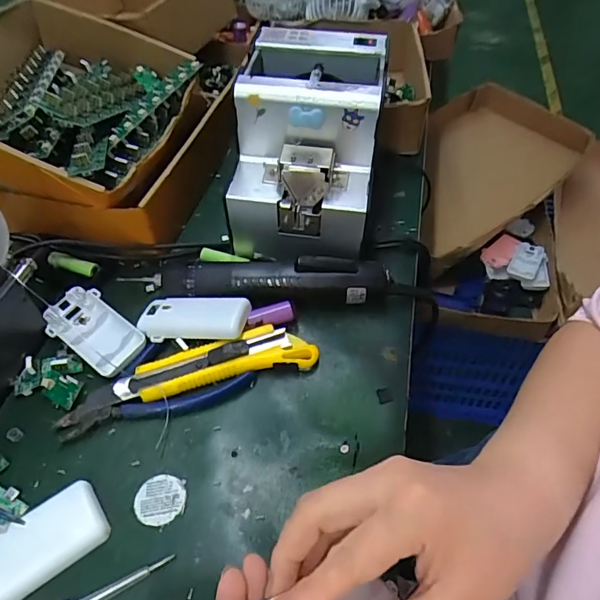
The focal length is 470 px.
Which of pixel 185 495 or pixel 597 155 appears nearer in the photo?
pixel 185 495

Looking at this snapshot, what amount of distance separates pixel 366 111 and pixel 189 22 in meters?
0.46

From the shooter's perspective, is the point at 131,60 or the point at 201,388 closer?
the point at 201,388

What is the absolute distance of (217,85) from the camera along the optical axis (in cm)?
61.1

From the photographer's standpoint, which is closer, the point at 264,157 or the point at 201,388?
the point at 201,388

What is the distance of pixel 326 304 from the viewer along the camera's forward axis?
0.42 m

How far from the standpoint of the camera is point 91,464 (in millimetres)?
340

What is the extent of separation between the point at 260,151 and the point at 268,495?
0.28 m

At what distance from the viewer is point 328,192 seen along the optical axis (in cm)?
40.3

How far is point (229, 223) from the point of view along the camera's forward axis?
1.407ft

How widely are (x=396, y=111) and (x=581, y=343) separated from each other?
30.1 centimetres

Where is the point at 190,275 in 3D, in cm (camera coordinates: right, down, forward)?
(-9.4, -2.1, 40.6)

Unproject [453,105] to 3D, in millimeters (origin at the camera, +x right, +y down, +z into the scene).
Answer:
(355, -448, 1089)

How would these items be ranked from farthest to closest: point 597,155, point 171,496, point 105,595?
point 597,155 > point 171,496 > point 105,595

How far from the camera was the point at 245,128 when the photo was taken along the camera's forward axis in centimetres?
41.0

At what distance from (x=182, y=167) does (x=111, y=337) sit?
261 mm

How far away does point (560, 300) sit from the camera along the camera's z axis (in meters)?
0.77

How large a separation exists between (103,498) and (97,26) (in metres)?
0.47

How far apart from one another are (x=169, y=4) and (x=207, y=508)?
667 mm

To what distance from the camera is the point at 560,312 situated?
2.494 ft

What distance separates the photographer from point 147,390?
0.36 m

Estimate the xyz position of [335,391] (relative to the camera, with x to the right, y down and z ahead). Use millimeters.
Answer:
(28, 73, 374)

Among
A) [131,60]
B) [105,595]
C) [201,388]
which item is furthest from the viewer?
[131,60]
